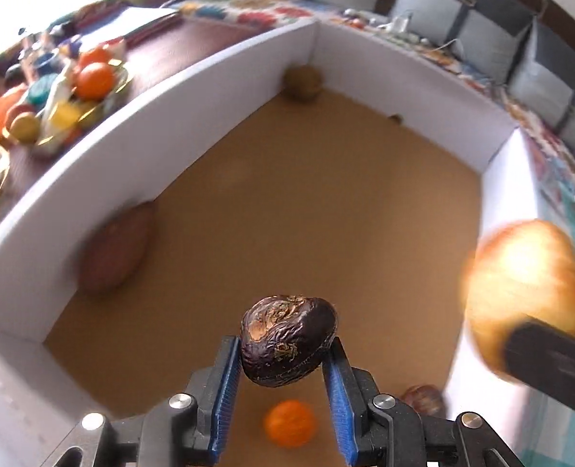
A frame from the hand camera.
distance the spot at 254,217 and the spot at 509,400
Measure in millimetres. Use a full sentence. Between the spot at 254,217 and the spot at 509,400, the distance is 231 mm.
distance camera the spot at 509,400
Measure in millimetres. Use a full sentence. In camera coordinates, the spot at 509,400 has a depth of 114 mm.
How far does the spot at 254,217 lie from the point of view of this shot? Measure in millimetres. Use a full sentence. Seen from the camera, the spot at 254,217 lies at a depth of 249 mm.
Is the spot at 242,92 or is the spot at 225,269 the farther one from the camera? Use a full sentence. Of the spot at 242,92 and the spot at 225,269, the one sitting further away is the spot at 242,92.
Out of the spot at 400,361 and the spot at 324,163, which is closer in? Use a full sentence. Between the spot at 400,361 and the spot at 324,163, the one more in the foreground is the spot at 400,361.
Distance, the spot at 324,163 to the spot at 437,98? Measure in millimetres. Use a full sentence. Taking depth into account, the spot at 324,163 and the spot at 437,98 are 185 mm apart.
